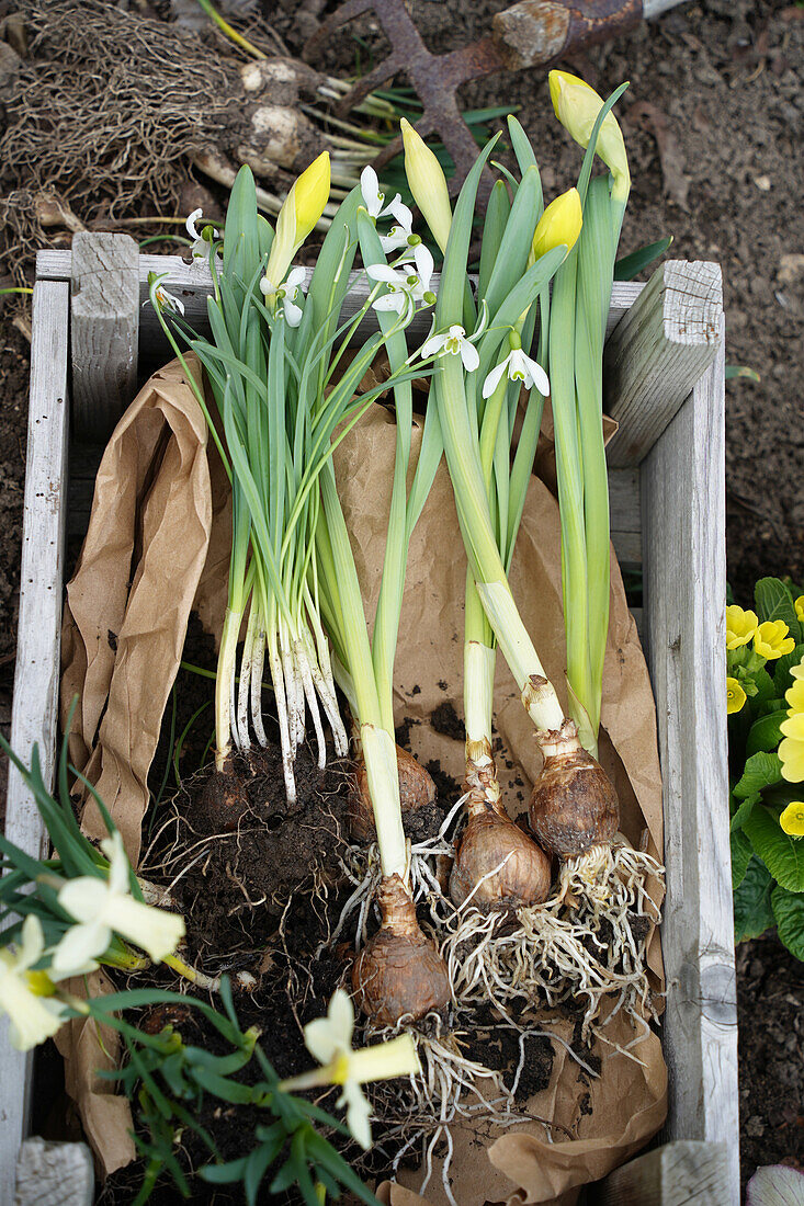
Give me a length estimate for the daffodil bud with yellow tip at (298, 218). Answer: roughly 6.1 centimeters
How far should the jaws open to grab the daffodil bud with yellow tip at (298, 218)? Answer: roughly 1.5 centimeters
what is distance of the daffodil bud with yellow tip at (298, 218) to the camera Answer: roughly 47.0 centimeters
